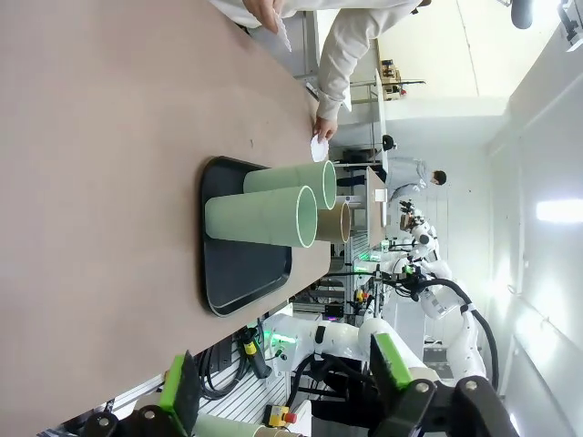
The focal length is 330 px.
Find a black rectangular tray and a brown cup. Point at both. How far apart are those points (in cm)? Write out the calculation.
Black rectangular tray: at (240, 272), depth ≈ 60.6 cm
Brown cup: at (334, 220), depth ≈ 65.1 cm
Offset in the image plane ≈ 20.7 cm
Depth offset = 65.1 − 60.6 = 4.5 cm
Distance = √(offset in the image plane² + depth offset²) = √(20.7² + 4.5²) = 21.2 cm
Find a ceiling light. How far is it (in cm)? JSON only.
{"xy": [557, 211], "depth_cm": 213.1}
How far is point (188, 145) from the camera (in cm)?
45.5
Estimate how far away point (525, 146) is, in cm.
264.3
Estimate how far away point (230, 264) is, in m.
0.572
